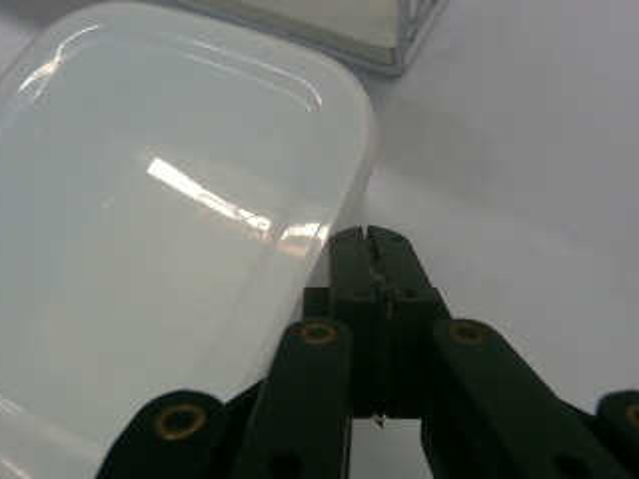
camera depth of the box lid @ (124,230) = 0.177 metres
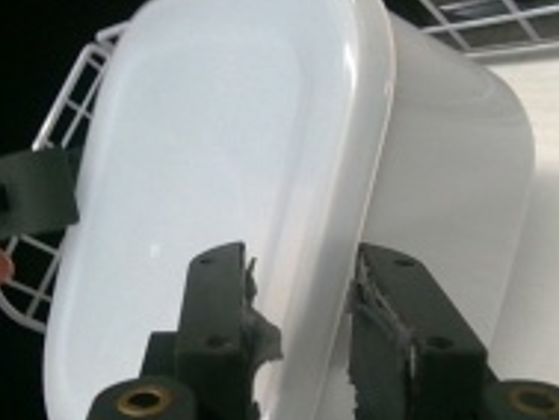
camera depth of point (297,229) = 0.107 metres
